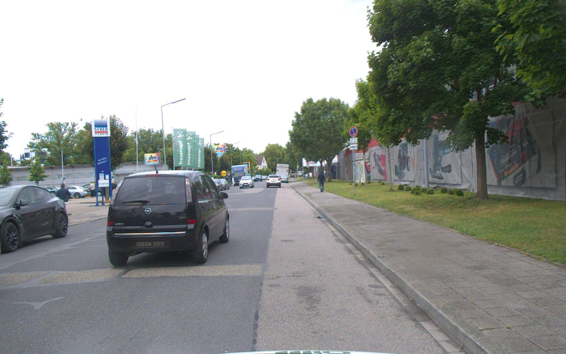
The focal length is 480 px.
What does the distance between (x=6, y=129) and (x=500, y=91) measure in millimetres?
21098

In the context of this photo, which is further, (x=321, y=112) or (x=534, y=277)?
(x=321, y=112)

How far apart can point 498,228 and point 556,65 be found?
3.41 m

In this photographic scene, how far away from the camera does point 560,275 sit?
6000 millimetres

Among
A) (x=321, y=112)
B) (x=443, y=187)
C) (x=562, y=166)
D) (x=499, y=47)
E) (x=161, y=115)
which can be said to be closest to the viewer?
(x=499, y=47)

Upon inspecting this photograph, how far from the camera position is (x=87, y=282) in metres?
7.24

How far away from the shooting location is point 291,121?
2484 inches

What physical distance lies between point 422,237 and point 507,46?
3.91 m

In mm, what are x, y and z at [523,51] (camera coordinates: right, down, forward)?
(3773, -1863, 7595)

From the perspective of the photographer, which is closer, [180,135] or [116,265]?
[116,265]

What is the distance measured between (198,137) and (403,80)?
4658 centimetres

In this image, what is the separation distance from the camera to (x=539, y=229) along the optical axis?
9.20m

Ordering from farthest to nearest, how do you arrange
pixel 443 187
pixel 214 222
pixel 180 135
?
pixel 180 135, pixel 443 187, pixel 214 222

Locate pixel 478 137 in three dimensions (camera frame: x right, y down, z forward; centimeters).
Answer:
(605, -113, 1509)

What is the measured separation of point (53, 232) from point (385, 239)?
31.8 feet

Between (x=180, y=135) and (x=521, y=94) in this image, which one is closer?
(x=521, y=94)

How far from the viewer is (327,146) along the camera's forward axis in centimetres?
5834

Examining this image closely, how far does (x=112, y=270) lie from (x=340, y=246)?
4823 millimetres

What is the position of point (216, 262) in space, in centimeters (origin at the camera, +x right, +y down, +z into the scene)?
(-126, 148, 842)

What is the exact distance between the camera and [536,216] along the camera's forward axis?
11.2 m

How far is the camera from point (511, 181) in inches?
740

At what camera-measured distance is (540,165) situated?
653 inches

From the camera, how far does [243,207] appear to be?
77.3ft
